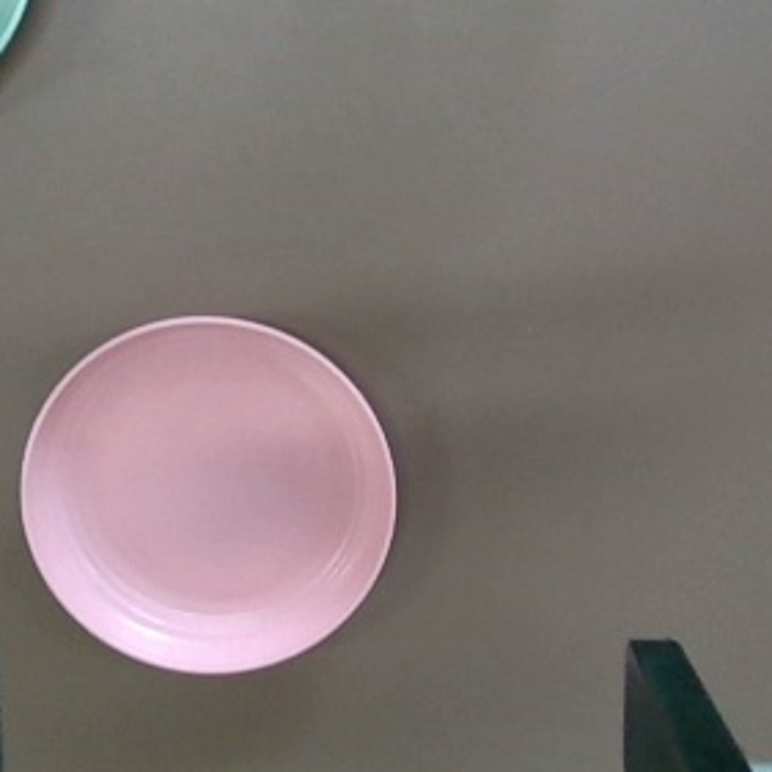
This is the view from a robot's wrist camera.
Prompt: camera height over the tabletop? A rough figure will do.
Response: 56 centimeters.

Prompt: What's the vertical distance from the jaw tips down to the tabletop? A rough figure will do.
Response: 41 centimeters.

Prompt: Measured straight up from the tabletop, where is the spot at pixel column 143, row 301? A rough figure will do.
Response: 0 centimeters.

